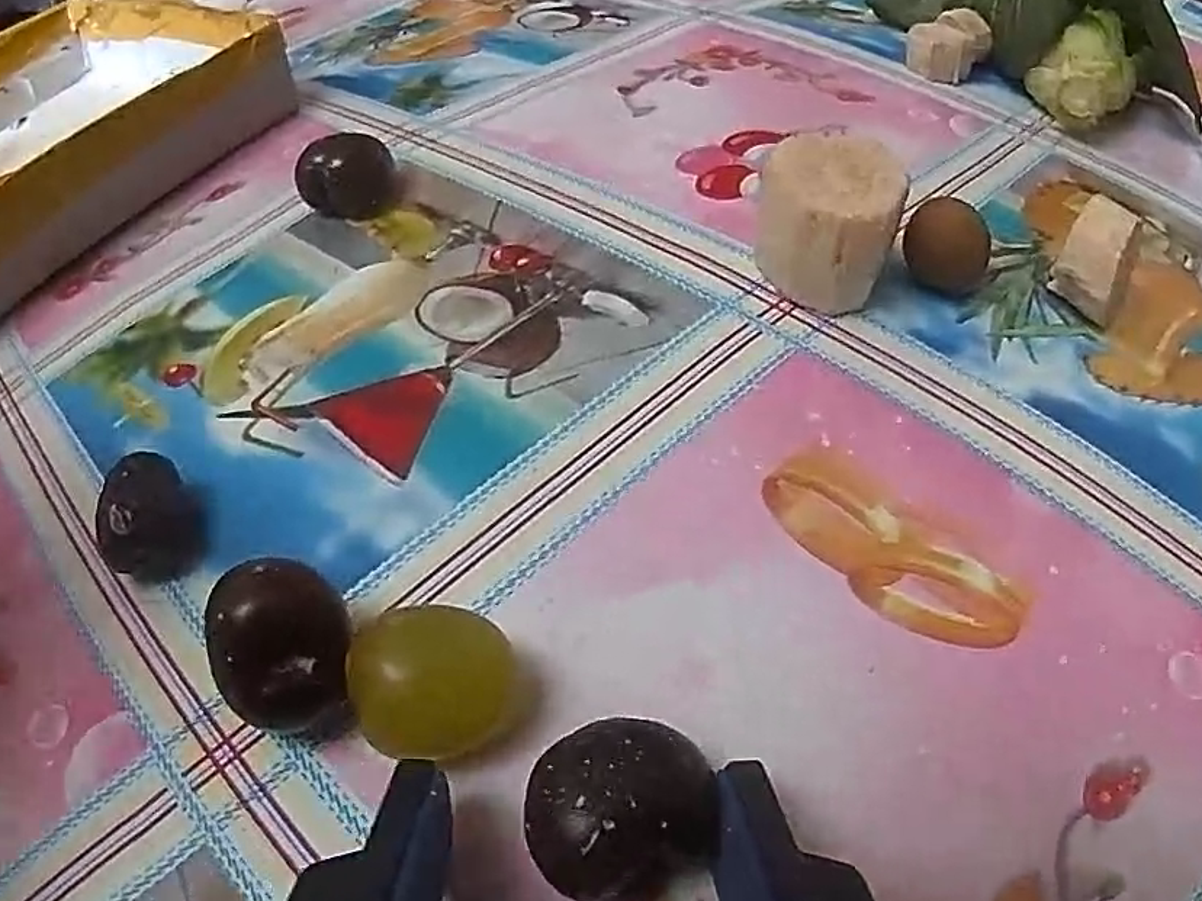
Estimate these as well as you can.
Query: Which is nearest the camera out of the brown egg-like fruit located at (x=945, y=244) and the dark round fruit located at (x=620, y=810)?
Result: dark round fruit
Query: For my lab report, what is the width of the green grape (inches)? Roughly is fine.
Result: 1
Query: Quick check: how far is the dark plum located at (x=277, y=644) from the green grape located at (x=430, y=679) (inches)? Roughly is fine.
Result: 1
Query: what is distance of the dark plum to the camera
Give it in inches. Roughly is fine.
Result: 5
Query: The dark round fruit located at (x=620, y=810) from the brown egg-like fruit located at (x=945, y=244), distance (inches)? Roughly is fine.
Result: 6
